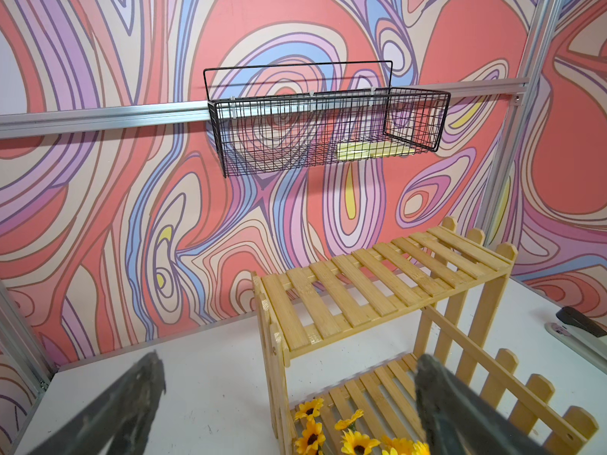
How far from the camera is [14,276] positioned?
1.419 feet

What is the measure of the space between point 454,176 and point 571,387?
487mm

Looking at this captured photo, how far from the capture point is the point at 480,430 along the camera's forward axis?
0.219ft

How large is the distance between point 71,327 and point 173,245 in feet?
0.882

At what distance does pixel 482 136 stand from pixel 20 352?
1.174 meters

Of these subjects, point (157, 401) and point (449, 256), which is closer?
point (157, 401)

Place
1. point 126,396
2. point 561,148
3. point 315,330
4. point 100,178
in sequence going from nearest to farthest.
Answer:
point 126,396
point 315,330
point 100,178
point 561,148

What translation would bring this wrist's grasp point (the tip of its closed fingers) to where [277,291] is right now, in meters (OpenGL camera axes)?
(-0.022, -0.016, -0.180)

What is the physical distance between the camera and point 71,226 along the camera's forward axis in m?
0.442

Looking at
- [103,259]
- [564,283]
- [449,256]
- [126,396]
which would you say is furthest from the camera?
[564,283]

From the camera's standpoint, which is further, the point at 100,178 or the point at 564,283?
the point at 564,283

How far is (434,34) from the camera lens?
1.880ft

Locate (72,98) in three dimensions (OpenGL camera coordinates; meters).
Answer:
(-0.373, 0.195, -0.379)

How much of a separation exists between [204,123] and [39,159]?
0.904ft

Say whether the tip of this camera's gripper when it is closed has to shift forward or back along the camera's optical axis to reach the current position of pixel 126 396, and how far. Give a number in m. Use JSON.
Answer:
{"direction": "back", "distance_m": 0.023}

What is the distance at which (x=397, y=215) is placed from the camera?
0.740 meters

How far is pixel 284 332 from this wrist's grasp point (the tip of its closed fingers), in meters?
0.140

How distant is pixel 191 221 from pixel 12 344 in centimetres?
39.4

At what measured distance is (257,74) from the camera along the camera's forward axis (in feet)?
1.552

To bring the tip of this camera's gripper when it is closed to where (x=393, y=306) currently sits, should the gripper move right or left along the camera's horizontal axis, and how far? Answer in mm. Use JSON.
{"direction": "right", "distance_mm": 94}

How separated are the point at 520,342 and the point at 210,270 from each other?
2.213ft

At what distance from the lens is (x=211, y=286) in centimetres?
59.8

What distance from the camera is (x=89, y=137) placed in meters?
0.405

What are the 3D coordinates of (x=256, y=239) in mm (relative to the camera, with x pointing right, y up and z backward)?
(-114, -26, -602)

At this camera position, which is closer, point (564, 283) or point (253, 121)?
point (253, 121)

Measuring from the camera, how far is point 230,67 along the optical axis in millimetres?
419

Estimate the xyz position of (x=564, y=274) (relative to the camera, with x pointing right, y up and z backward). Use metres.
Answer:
(0.653, -0.111, -0.696)
